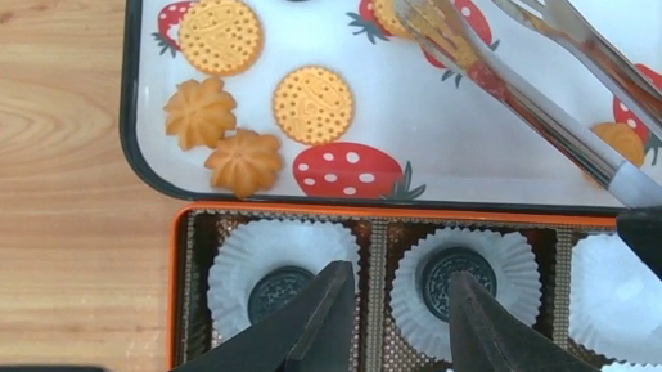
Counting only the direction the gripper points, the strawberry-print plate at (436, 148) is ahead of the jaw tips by 173 mm.
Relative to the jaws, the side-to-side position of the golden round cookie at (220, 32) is 110 mm left.
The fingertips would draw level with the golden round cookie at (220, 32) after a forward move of 209 mm.
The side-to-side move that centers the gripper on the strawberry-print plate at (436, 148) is 21 mm right.
